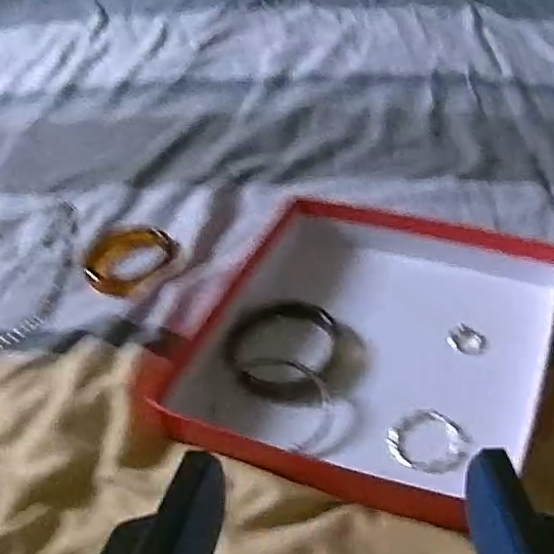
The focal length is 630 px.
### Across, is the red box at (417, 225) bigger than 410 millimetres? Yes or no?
No.

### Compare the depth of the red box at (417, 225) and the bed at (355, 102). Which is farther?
The bed.

